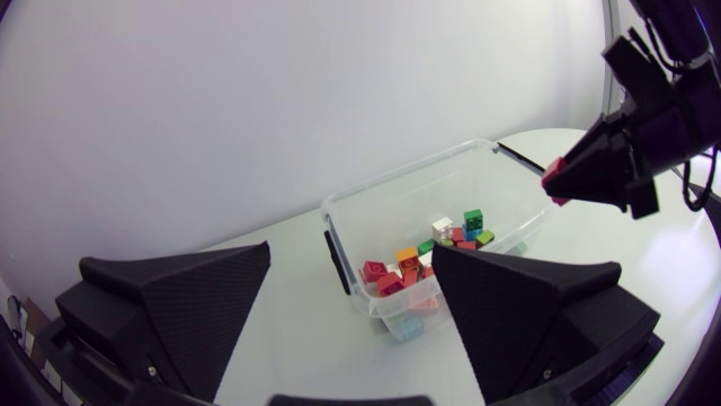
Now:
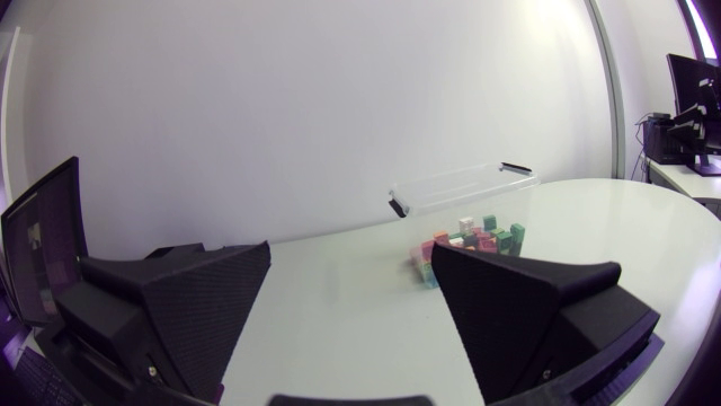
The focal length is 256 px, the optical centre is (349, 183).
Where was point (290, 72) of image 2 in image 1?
[162, 26]
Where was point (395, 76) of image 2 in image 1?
[322, 1]
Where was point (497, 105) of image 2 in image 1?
[471, 38]
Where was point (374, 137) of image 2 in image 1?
[295, 95]
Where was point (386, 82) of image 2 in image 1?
[308, 13]
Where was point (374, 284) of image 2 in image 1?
[321, 335]
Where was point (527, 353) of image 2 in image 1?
on the gripper
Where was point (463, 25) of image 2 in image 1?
out of view
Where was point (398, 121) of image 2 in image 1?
[329, 68]
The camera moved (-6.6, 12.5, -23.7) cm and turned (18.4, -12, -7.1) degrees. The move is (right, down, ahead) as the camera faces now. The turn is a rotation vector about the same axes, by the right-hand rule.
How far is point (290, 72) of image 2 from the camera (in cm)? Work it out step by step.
In image 1: (162, 26)
Lens distortion: too large to triangulate
Estimated depth ≈ 71.8 cm
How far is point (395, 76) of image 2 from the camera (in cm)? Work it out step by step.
In image 1: (322, 1)
Lens distortion: too large to triangulate
Estimated depth ≈ 73.6 cm
